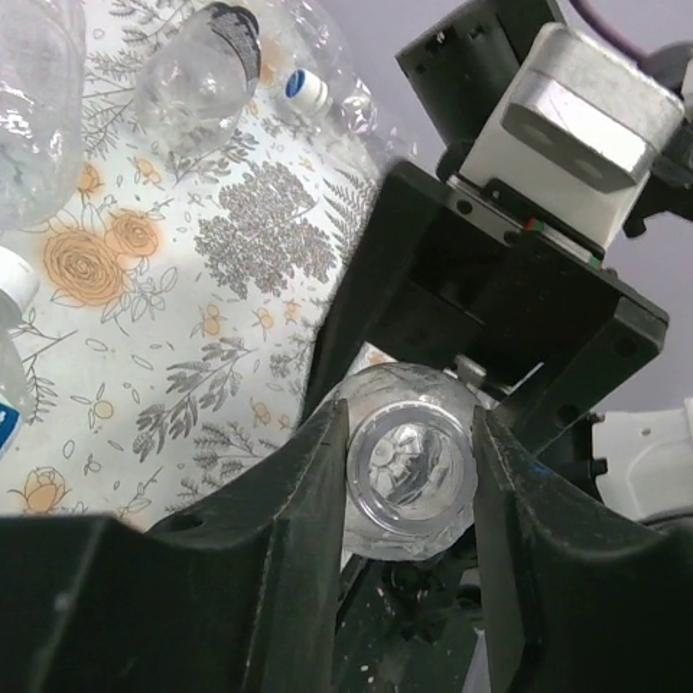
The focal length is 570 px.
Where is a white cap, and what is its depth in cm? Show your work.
Pixel: (305, 90)
Opposite edges: (290, 76), (322, 109)
Size in pixels = sqrt((322 - 290)^2 + (109 - 76)^2) = 46 px
Real size: about 3.7 cm
Depth = focal length * real size / size in pixels = 570 * 3.7 / 46 = 45.8 cm
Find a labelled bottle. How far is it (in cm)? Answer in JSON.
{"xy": [3, 282], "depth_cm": 21.0}
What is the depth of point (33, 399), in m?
0.249
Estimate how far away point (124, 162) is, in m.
0.335
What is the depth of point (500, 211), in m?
0.196
